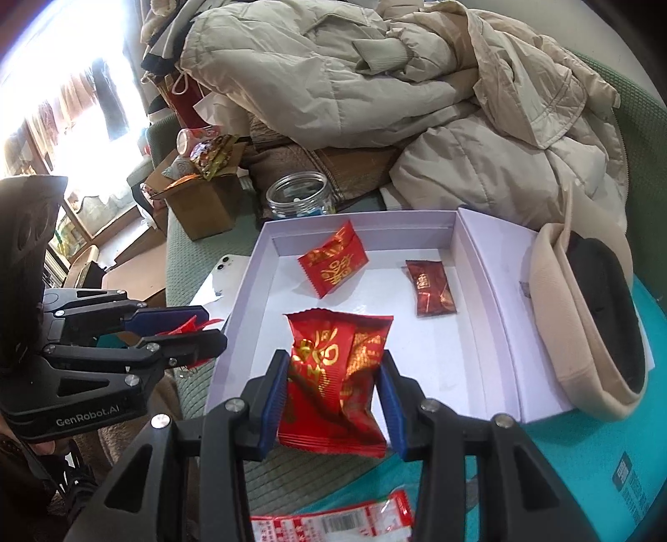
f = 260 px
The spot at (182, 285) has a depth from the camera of 13.1 in.
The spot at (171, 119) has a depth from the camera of 28.4 in.
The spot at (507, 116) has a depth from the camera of 8.2 in.
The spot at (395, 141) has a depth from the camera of 12.5 in.
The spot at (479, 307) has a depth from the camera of 8.1 in.
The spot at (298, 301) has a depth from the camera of 10.9 in.
